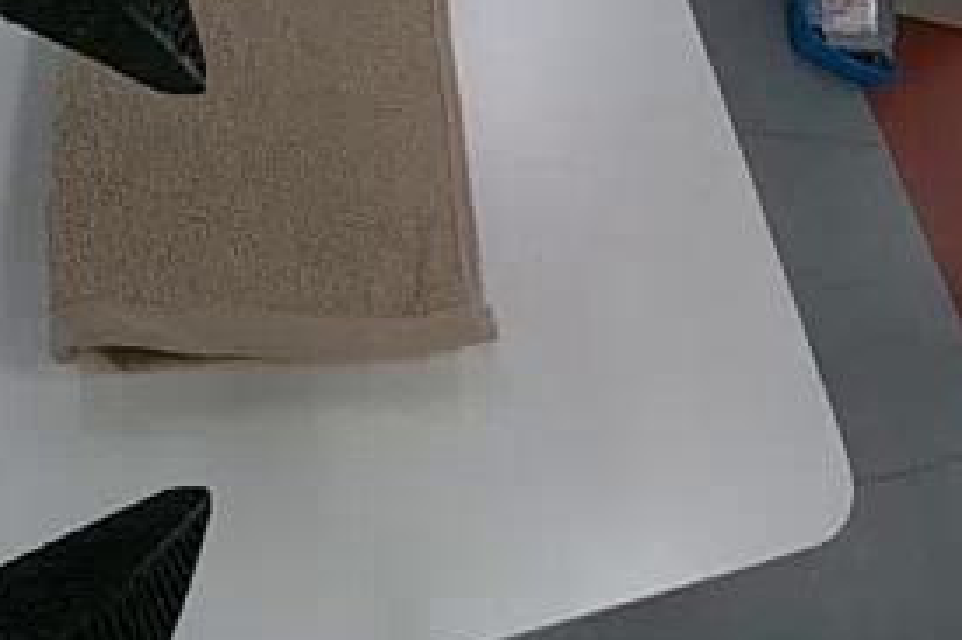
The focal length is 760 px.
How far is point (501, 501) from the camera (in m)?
0.310
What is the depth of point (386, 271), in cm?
31.7
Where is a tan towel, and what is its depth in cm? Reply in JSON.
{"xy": [267, 211], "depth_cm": 30.5}
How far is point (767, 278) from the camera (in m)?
0.427
